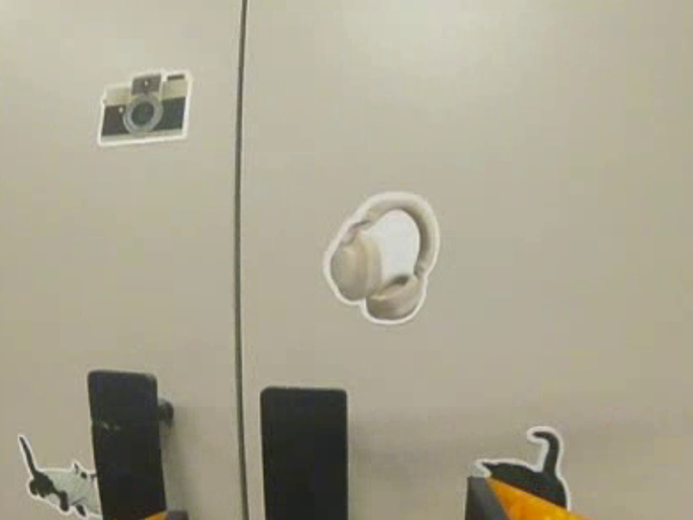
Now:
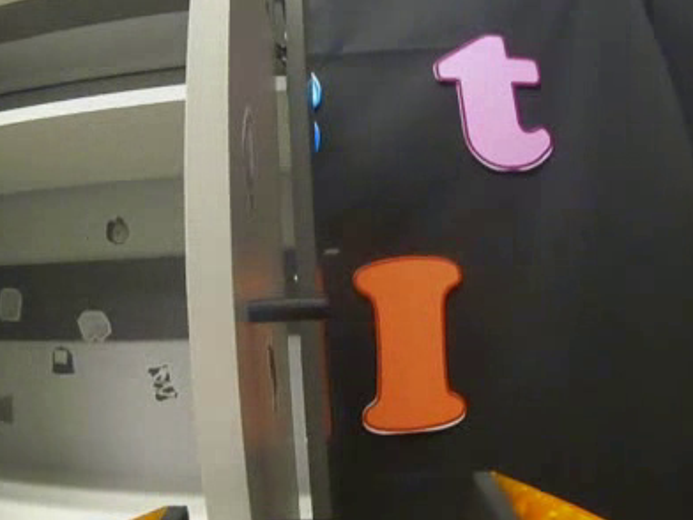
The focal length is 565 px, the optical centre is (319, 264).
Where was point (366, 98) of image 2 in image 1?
hidden
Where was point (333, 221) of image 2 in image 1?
hidden
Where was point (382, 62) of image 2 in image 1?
hidden
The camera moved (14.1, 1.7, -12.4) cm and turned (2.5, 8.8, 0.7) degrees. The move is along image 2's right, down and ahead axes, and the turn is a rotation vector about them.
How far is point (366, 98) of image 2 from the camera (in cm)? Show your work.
Same point in image 1: hidden, so can't triangulate
Depth ≈ 44.3 cm
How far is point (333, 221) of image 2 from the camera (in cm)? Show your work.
Same point in image 1: hidden, so can't triangulate
Depth ≈ 43.0 cm
